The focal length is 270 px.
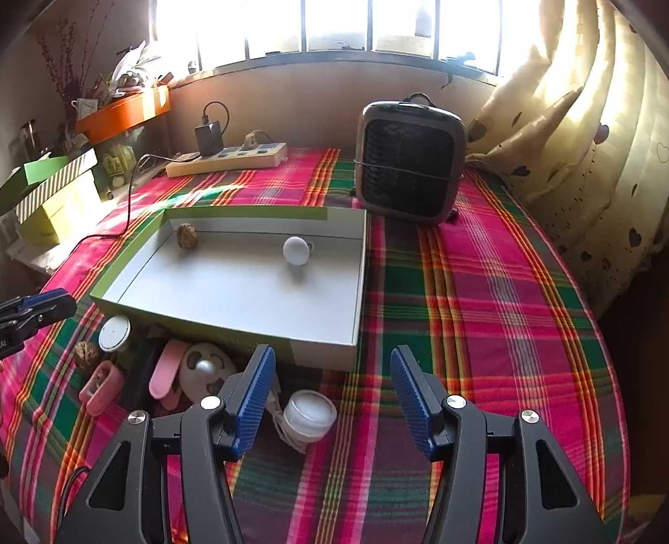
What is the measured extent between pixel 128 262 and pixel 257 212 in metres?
0.152

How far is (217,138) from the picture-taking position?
441 millimetres

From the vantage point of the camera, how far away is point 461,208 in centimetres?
33.6

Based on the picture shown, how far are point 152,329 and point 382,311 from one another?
6.94 inches

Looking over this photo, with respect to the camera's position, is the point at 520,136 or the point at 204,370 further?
the point at 520,136

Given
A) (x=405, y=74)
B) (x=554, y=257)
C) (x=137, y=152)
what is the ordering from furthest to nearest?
(x=137, y=152) > (x=405, y=74) > (x=554, y=257)

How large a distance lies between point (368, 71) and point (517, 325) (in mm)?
522

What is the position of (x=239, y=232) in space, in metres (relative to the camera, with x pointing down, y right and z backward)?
(-0.044, -0.105, -0.279)

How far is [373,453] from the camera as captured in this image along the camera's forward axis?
12.7 centimetres

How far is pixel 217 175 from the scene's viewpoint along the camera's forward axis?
424 millimetres

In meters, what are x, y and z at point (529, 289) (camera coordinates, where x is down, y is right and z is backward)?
(0.015, 0.203, -0.221)

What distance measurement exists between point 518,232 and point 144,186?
688 mm

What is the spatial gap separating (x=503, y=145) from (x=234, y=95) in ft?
1.929

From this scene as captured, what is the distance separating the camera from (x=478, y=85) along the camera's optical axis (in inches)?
15.18

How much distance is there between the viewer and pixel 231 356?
0.172m

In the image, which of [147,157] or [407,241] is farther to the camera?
[147,157]

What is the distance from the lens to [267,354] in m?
0.106

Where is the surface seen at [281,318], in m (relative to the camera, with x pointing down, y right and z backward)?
(0.036, -0.040, -0.198)

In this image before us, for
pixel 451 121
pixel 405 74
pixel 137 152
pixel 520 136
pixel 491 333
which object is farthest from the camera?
pixel 137 152

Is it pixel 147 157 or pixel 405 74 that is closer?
pixel 405 74

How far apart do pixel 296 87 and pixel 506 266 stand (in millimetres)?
531

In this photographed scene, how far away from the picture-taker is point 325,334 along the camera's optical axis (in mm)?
188

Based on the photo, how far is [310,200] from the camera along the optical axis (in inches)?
13.15
